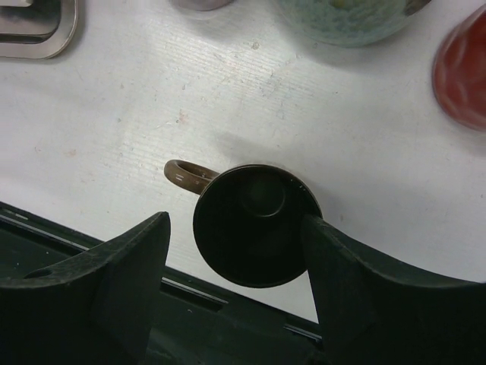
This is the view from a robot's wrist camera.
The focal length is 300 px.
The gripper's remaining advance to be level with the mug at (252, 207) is 51 millimetres.
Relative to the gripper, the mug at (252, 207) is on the right.
